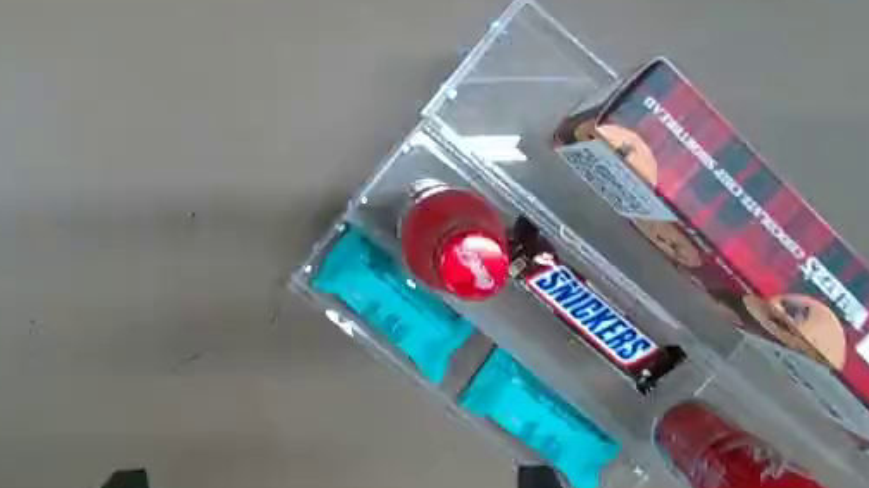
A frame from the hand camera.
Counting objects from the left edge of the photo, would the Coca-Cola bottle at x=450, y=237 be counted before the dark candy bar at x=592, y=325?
yes

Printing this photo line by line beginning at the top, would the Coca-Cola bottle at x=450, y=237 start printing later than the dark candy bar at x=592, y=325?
no

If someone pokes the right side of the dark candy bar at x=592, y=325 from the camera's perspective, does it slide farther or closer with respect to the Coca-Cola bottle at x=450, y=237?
closer

